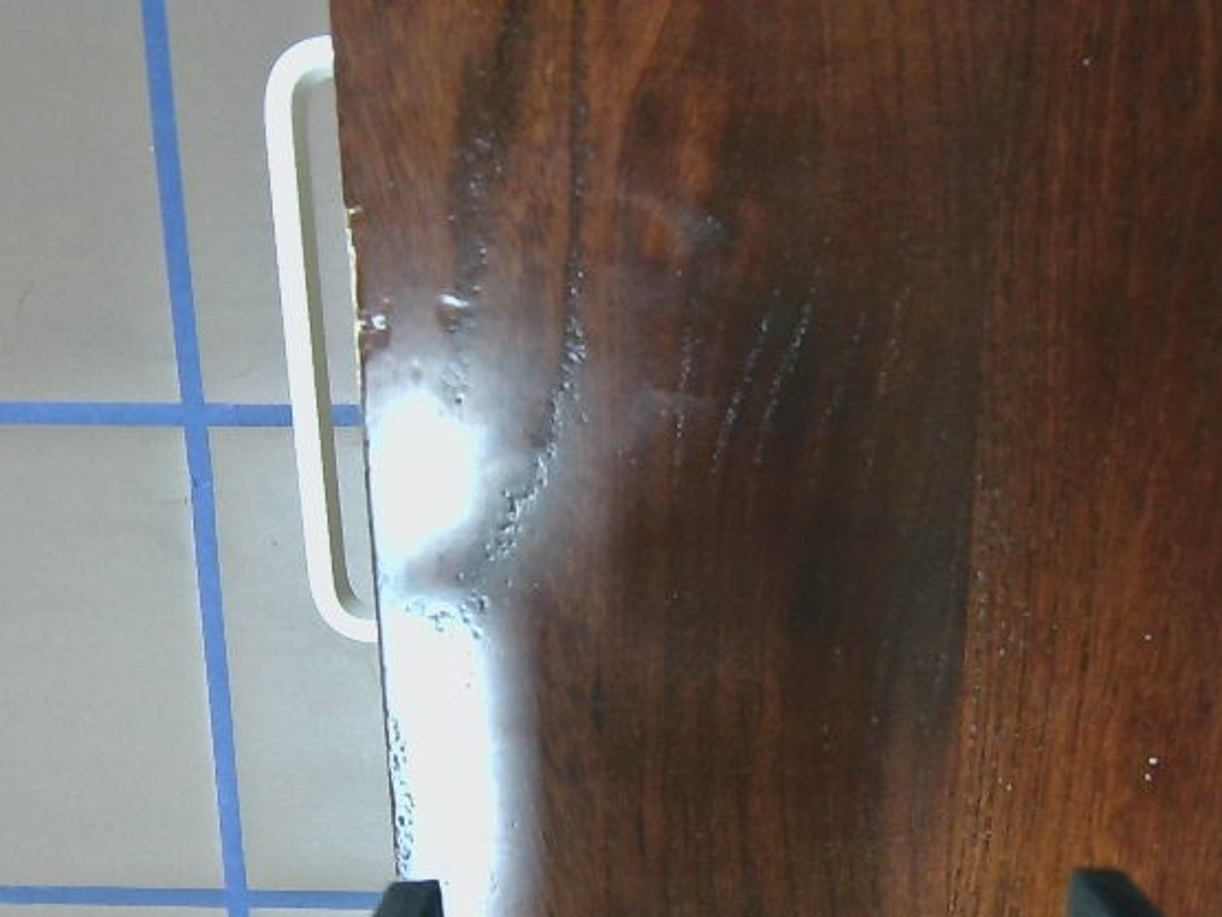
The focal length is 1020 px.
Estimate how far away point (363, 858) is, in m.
0.500
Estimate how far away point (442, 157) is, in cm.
23.0
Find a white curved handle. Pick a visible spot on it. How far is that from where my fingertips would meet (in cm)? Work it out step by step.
Where the fingertips would meet: at (748, 897), depth ≈ 16.0 cm
White curved handle: at (304, 64), depth ≈ 27.0 cm
Forward = object depth - fingertip depth = 27.0 - 16.0 = 11.0 cm
Right of the fingertips ≈ -10.9 cm
Down from the fingertips ≈ -18.1 cm
Distance = √(forward² + right² + down²) = √(11.0² + (-10.9)² + (-18.1)²) = 23.8 cm
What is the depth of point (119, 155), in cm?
43.2
